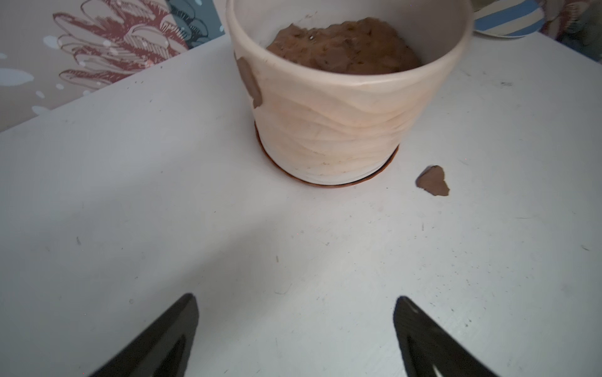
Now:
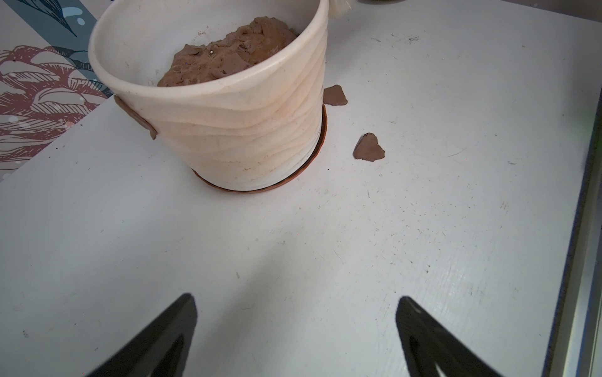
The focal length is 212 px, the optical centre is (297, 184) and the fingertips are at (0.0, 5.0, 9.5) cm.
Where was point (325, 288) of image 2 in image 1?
[358, 303]
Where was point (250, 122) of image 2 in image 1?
[360, 123]
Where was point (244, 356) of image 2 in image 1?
[266, 337]
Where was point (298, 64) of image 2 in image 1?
[430, 84]
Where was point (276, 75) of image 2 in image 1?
[410, 88]
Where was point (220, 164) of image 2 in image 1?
[304, 151]
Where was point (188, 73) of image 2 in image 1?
[290, 53]
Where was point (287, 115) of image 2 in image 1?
[392, 127]
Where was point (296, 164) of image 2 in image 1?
[364, 173]
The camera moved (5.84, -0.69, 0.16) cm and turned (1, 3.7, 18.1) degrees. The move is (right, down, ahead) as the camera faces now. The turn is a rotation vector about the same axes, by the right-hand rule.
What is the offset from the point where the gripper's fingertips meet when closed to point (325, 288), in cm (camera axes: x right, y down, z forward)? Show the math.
In image 1: (358, 303)
Lens distortion: small
Corrected for the turn = (358, 303) rotated by (-1, -3.7, -18.1) degrees = (378, 283)
Parallax in x = 378 - 325 = 53 px
Pixels from centre = 378 - 297 = 81 px
Depth = (focal length * move right - pixels from centre * move ahead) / parallax = (212 * 5.84 - 81 * 0.16) / 53 = (1238.08 - 12.96) / 53 = 1225.12 / 53 = 23.1 cm
Right of the camera ~ 3.1 cm
Down from the camera ~ 10.7 cm
Offset = (right, down, depth) - fingertips = (3.1, 10.7, 23.1) - (0.0, 5.0, 9.5) = (3.1, 5.7, 13.6) cm
Between the fingers? no
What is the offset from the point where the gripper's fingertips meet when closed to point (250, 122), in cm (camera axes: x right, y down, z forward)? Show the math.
In image 1: (360, 123)
Lens distortion: small
Corrected for the turn = (360, 123) rotated by (-1, -3.7, -18.1) degrees = (324, 114)
Parallax in x = 324 - 250 = 74 px
Pixels from centre = 324 - 297 = 27 px
Depth = (focal length * move right - pixels from centre * move ahead) / parallax = (212 * 5.84 - 27 * 0.16) / 74 = (1238.08 - 4.32) / 74 = 1233.76 / 74 = 16.7 cm
Right of the camera ~ -3.7 cm
Down from the camera ~ -4.6 cm
Offset = (right, down, depth) - fingertips = (-3.7, -4.6, 16.7) - (0.0, 5.0, 9.5) = (-3.7, -9.6, 7.2) cm
Between the fingers? no
